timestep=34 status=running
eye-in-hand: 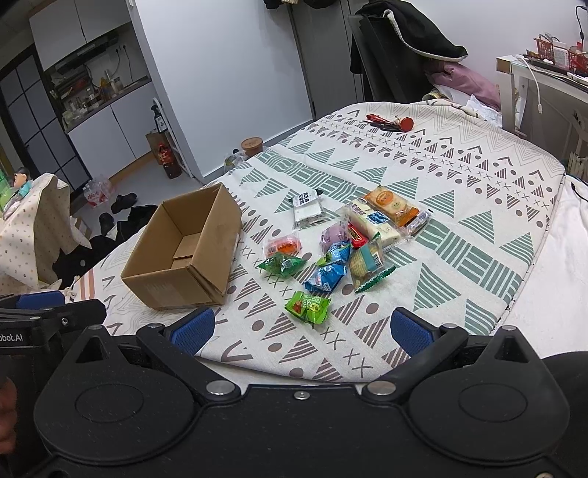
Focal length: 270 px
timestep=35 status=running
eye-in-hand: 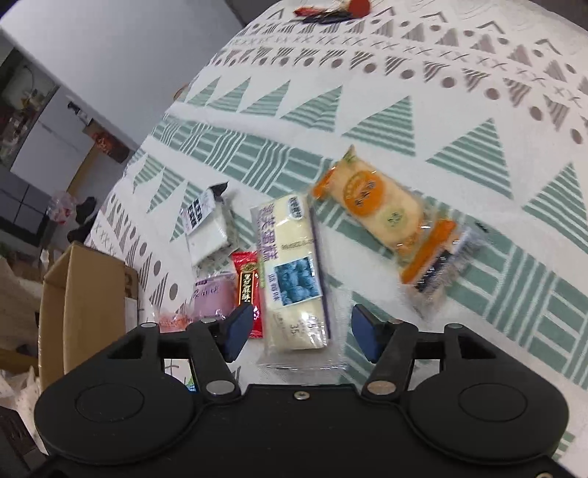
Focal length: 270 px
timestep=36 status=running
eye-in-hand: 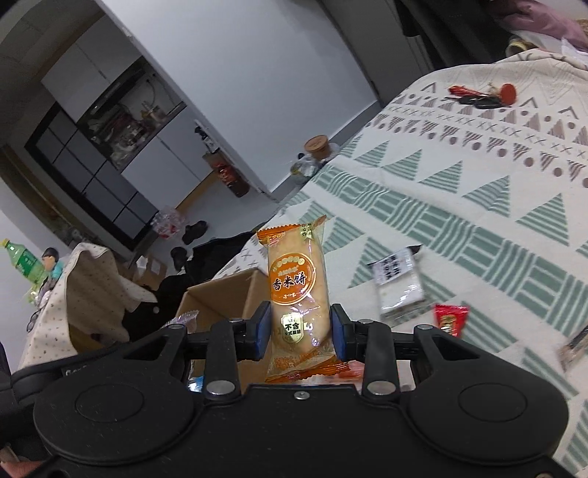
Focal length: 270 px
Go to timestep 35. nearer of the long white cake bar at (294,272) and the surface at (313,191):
long white cake bar at (294,272)
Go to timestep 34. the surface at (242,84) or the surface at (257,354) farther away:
surface at (242,84)
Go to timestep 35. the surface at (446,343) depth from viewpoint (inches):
2.9
